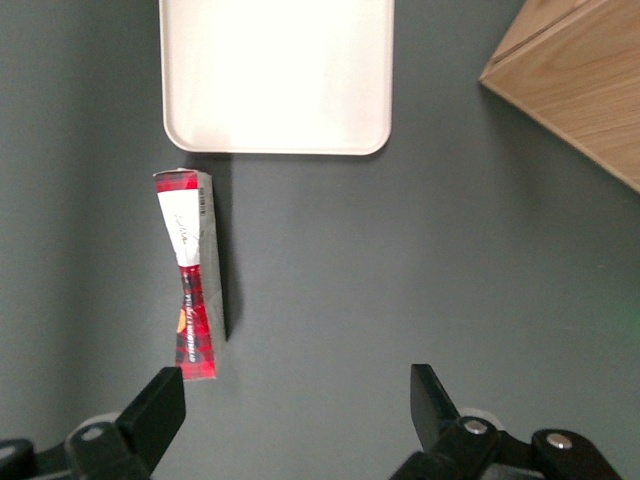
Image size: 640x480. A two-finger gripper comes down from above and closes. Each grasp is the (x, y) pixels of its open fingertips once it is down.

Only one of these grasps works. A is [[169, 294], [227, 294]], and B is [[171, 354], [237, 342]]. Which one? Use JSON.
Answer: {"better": "A", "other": "off_balance"}

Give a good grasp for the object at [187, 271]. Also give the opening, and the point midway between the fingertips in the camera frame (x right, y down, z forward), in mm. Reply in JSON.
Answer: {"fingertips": [[162, 264], [225, 261]], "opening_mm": 64, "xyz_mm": [-132, 18, 398]}

